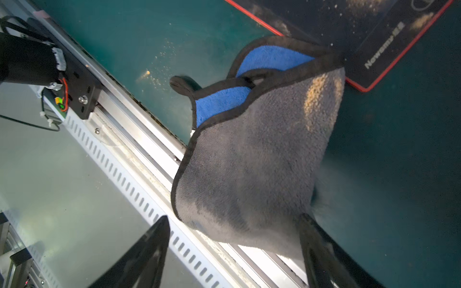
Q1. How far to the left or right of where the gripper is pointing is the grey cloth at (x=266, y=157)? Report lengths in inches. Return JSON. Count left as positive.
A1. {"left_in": -1.1}

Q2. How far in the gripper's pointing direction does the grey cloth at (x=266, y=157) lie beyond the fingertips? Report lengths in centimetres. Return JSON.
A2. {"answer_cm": 4.5}

